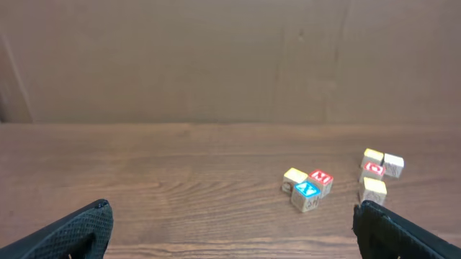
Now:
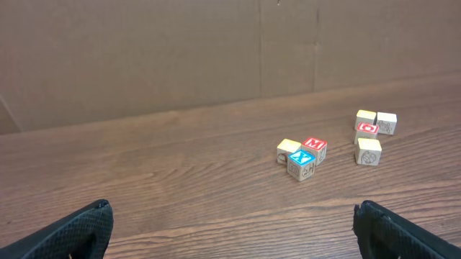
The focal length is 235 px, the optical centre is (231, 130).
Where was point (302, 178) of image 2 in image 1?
[305, 210]
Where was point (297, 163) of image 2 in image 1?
[303, 195]
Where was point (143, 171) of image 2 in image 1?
[149, 180]
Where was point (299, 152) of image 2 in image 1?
[305, 184]
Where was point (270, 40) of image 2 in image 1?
[287, 70]
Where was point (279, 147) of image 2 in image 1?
[285, 175]
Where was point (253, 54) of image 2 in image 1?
[269, 80]
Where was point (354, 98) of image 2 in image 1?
[362, 136]
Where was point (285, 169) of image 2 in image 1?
[289, 198]
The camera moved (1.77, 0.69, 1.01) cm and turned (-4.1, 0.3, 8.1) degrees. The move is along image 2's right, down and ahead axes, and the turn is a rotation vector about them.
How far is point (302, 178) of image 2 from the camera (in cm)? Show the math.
Same point in image 1: (305, 210)
Lens distortion: small
Corrected for the turn = (305, 210) rotated by (4.1, -0.3, -8.1) degrees = (311, 181)
Shift in x = 311 - 302 = 9 px, too small to triangulate
Depth ≈ 34.6 cm
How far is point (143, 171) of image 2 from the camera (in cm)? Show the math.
Same point in image 1: (149, 180)
Lens distortion: small
Corrected for the turn = (149, 180) rotated by (4.1, -0.3, -8.1) degrees = (155, 174)
Shift in x = 155 - 143 = 12 px
Pixels from centre = 155 - 231 = -76 px
Depth = (focal length * move right - pixels from centre * move ahead) / shift = (235 * 1.77 - (-76) * 1.01) / 12 = (415.95 - (-76.76)) / 12 = 492.71 / 12 = 41.1 cm
